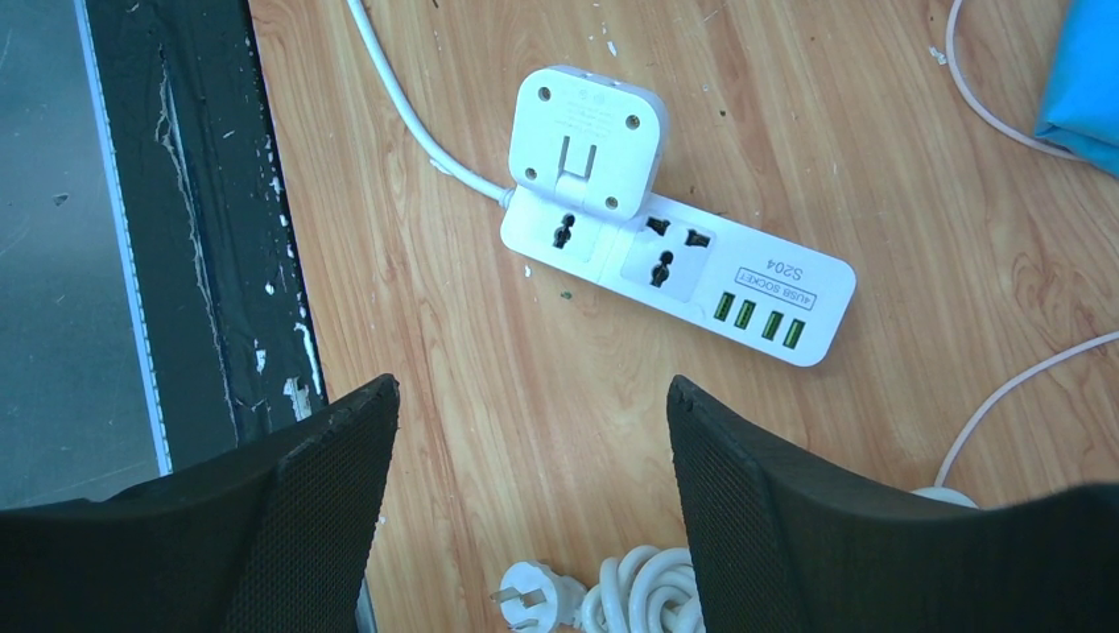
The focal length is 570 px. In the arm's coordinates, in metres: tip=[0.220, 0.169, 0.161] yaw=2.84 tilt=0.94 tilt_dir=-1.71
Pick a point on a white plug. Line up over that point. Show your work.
White plug: at (537, 596)
Where the gripper would land: (605, 368)
Error right in the picture ≈ -0.030 m
Error up in the picture ≈ -0.110 m
Picture right, in the arm's axes = (cos(yaw), sin(yaw)) = (cos(2.84), sin(2.84)) = (-0.955, 0.297)
Picture up, in the arm's axes = (-sin(yaw), cos(yaw)) = (-0.297, -0.955)
Move = error right × picture right + error up × picture up = -0.030 × (-0.955, 0.297) + (-0.110) × (-0.297, -0.955) = (0.061, 0.096) m
Target = tip + move = (0.220, 0.169) + (0.061, 0.096) = (0.281, 0.265) m
Distance to move = √(0.061² + 0.096²) = 0.114 m
Already lined up (within 0.02 m)? 0.114 ≥ 0.02, so no
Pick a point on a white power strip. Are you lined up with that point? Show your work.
White power strip: at (763, 290)
Where the gripper would land: (605, 368)
Error right in the picture ≈ 0.074 m
Error up in the picture ≈ 0.036 m
Picture right, in the arm's axes = (cos(yaw), sin(yaw)) = (cos(2.84), sin(2.84)) = (-0.955, 0.297)
Picture up, in the arm's axes = (-sin(yaw), cos(yaw)) = (-0.297, -0.955)
Move = error right × picture right + error up × picture up = 0.074 × (-0.955, 0.297) + 0.036 × (-0.297, -0.955) = (-0.081, -0.012) m
Target = tip + move = (0.220, 0.169) + (-0.081, -0.012) = (0.139, 0.157) m
Distance to move = √((-0.081)² + (-0.012)²) = 0.082 m
Lined up (within 0.02 m)? 0.082 ≥ 0.02, so no
